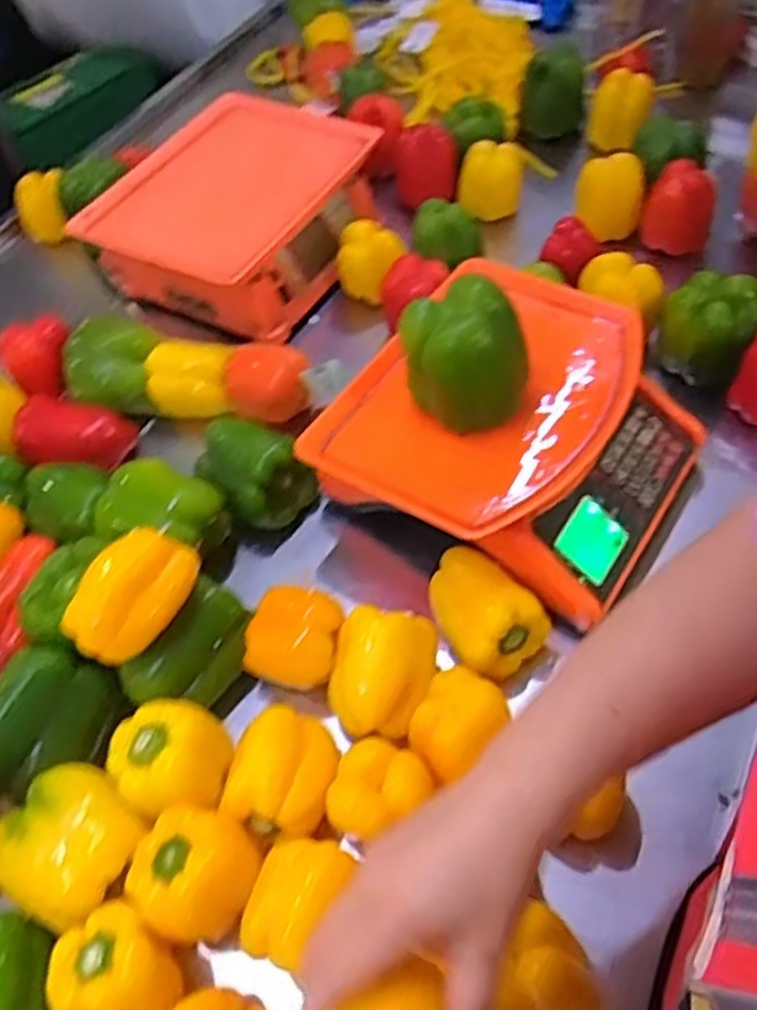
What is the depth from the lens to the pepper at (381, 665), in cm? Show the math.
Opposite edges: (388, 610), (389, 740)
Real size parallel to the image plane ≈ 9.9 cm
Size in the image = sqrt((389 - 388)^2 + (740 - 610)^2) = 130 px
Focal length ≈ 800 px
Distance = focal length * real size / size in the image = 800 * 9.9 / 130 = 60.9 cm
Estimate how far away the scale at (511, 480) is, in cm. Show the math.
Opposite edges: (378, 352), (673, 511)
Real size parallel to the image plane ≈ 29.9 cm
Size in the image = sqrt((673 - 378)^2 + (511 - 352)^2) = 335 px
Distance = focal length * real size / size in the image = 800 * 29.9 / 335 = 71.4 cm
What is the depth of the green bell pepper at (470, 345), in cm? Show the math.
Opposite edges: (465, 274), (464, 436)
Real size parallel to the image plane ≈ 13.1 cm
Size in the image = sqrt((465 - 464)^2 + (436 - 274)^2) = 162 px
Distance = focal length * real size / size in the image = 800 * 13.1 / 162 = 64.7 cm
